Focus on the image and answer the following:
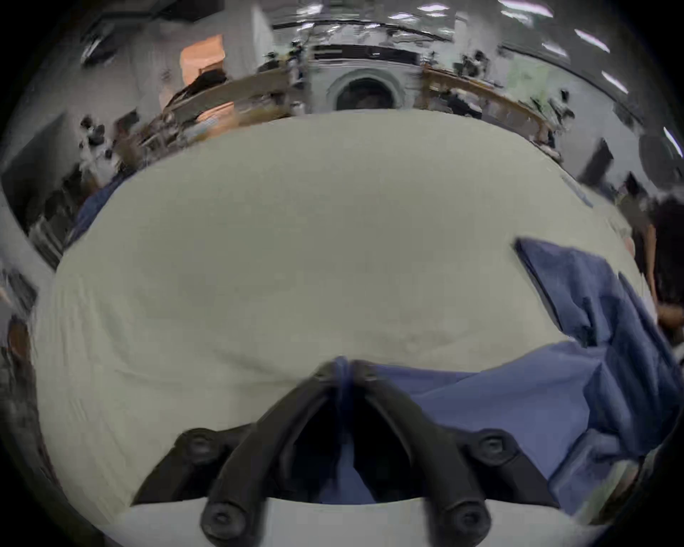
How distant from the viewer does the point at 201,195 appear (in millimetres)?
236

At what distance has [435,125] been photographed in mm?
403

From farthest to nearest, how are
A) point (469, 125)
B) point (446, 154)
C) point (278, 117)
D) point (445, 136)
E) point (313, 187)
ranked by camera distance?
point (278, 117) > point (469, 125) > point (445, 136) > point (446, 154) > point (313, 187)

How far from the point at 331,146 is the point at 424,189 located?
0.172 metres

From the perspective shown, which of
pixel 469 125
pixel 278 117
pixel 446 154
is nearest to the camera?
pixel 446 154

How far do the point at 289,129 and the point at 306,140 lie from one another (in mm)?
112

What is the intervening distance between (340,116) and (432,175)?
1.155ft

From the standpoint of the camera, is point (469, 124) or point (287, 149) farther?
point (469, 124)

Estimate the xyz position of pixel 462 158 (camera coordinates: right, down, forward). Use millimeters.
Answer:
(213, -206, 282)

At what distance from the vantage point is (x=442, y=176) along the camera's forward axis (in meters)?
0.242

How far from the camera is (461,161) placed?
0.273 m

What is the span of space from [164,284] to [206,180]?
0.613 feet

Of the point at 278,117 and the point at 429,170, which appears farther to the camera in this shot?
the point at 278,117

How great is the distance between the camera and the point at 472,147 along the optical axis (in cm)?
32.5

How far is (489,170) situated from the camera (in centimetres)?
26.7

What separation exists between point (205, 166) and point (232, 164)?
3.09 inches

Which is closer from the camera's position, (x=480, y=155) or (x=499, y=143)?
(x=480, y=155)

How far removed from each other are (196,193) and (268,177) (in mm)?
122

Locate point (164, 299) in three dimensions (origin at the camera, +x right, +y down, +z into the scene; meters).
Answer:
(-0.192, 0.027, 0.162)

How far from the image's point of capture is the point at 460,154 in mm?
292

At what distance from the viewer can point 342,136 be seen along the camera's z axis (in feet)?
1.050

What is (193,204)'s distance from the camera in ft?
0.739

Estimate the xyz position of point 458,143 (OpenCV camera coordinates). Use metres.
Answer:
(0.249, -0.279, 0.329)
